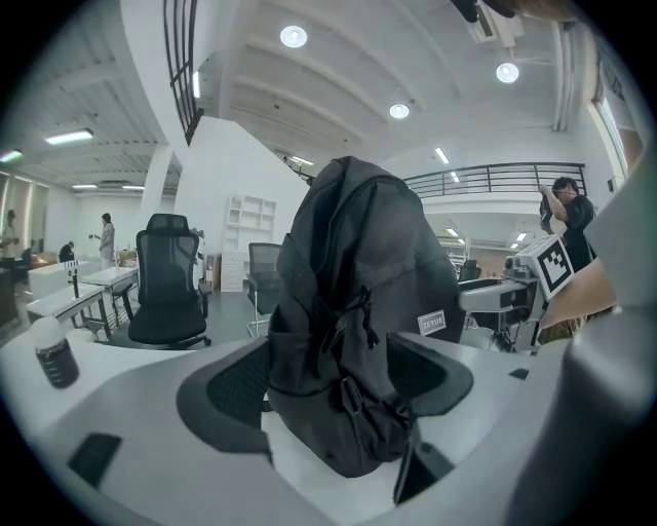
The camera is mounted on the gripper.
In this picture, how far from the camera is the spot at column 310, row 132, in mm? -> 5121 millimeters
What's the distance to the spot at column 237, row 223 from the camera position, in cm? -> 271.0 centimeters
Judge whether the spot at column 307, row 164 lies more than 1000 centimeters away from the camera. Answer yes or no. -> no
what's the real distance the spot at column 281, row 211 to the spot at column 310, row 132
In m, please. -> 4.559 meters
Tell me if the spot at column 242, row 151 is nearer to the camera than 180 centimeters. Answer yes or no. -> no
